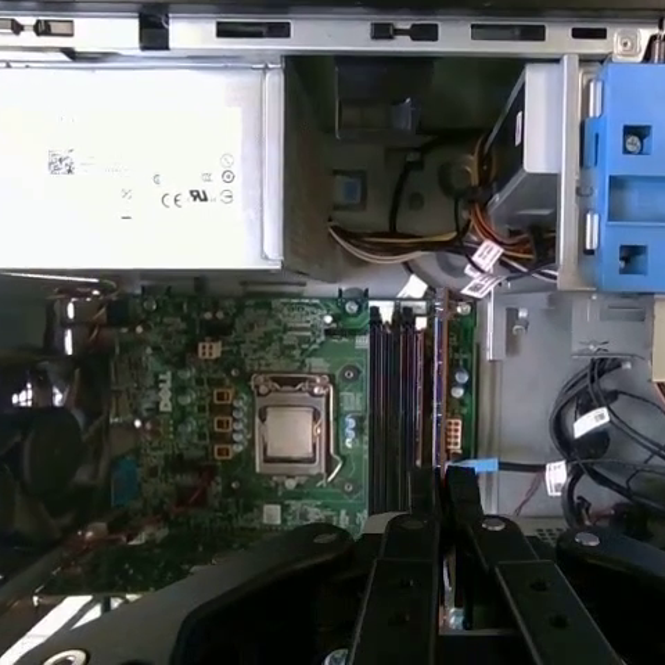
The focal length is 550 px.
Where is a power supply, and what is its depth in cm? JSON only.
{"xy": [110, 166], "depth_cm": 21.0}
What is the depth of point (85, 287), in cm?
30.0
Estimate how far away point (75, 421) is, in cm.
28.1
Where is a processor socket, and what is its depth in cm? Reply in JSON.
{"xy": [290, 434], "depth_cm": 35.5}
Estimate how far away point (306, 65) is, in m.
0.22
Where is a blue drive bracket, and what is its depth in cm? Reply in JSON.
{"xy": [644, 172], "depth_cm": 19.6}
